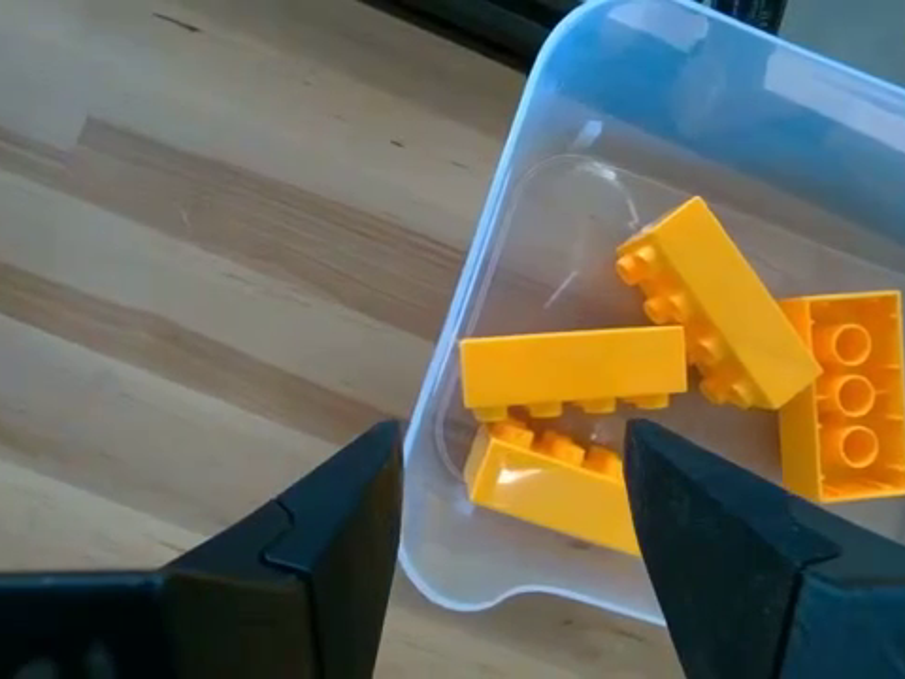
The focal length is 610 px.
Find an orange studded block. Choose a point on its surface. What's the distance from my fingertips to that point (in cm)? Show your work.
Where the fingertips would meet: pixel (521, 447), depth: about 10.9 cm
Orange studded block: pixel (549, 481), depth: about 17.6 cm
Forward = object depth - fingertip depth = 17.6 - 10.9 = 6.7 cm
Right of the fingertips: about 1.5 cm
Down from the fingertips: about 2.2 cm
Total distance = sqrt(forward^2 + right^2 + down^2) = sqrt(6.7^2 + 1.5^2 + 2.2^2) = 7.2 cm
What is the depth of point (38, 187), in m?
0.20
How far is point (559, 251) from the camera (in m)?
0.21
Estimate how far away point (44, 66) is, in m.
0.20
